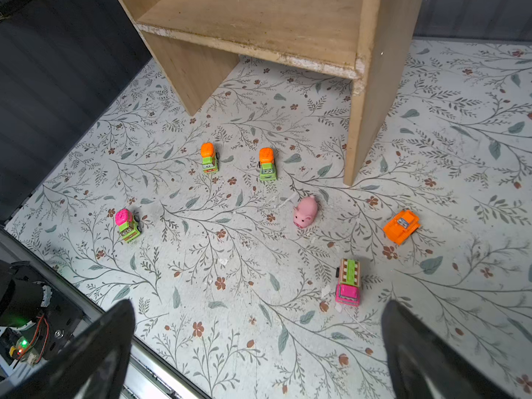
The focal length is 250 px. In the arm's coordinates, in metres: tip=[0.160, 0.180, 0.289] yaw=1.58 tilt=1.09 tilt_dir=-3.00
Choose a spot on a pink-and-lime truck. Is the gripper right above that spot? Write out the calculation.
Pink-and-lime truck: at (126, 220)
Spot straight below the gripper: (308, 341)
Gap right in the picture ≈ -0.298 m
Gap up in the picture ≈ 0.174 m
Picture right, in the arm's axes = (cos(yaw), sin(yaw)) = (cos(1.58), sin(1.58)) = (-0.009, 1.000)
Picture up, in the arm's axes = (-sin(yaw), cos(yaw)) = (-1.000, -0.009)
Move = gap right × picture right + gap up × picture up = -0.298 × (-0.009, 1.000) + 0.174 × (-1.000, -0.009) = (-0.171, -0.300) m
Target = tip + move = (0.160, 0.180) + (-0.171, -0.300) = (-0.011, -0.120) m
Distance to move = √((-0.171)² + (-0.300)²) = 0.345 m
Lined up (within 0.02 m)? 0.345 ≥ 0.02, so no
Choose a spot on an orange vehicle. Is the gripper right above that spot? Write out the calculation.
Orange vehicle: at (401, 225)
Spot straight below the gripper: (308, 341)
Gap right in the picture ≈ 0.142 m
Gap up in the picture ≈ 0.122 m
Picture right, in the arm's axes = (cos(yaw), sin(yaw)) = (cos(1.58), sin(1.58)) = (-0.009, 1.000)
Picture up, in the arm's axes = (-sin(yaw), cos(yaw)) = (-1.000, -0.009)
Move = gap right × picture right + gap up × picture up = 0.142 × (-0.009, 1.000) + 0.122 × (-1.000, -0.009) = (-0.123, 0.141) m
Target = tip + move = (0.160, 0.180) + (-0.123, 0.141) = (0.037, 0.321) m
Distance to move = √((-0.123)² + 0.141²) = 0.187 m
Lined up (within 0.02 m)? 0.187 ≥ 0.02, so no
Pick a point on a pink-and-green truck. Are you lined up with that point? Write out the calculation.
Pink-and-green truck: at (350, 283)
Spot straight below the gripper: (308, 341)
Gap right in the picture ≈ 0.061 m
Gap up in the picture ≈ 0.056 m
Picture right, in the arm's axes = (cos(yaw), sin(yaw)) = (cos(1.58), sin(1.58)) = (-0.009, 1.000)
Picture up, in the arm's axes = (-sin(yaw), cos(yaw)) = (-1.000, -0.009)
Move = gap right × picture right + gap up × picture up = 0.061 × (-0.009, 1.000) + 0.056 × (-1.000, -0.009) = (-0.057, 0.060) m
Target = tip + move = (0.160, 0.180) + (-0.057, 0.060) = (0.103, 0.240) m
Distance to move = √((-0.057)² + 0.060²) = 0.083 m
Lined up (within 0.02 m)? 0.083 ≥ 0.02, so no
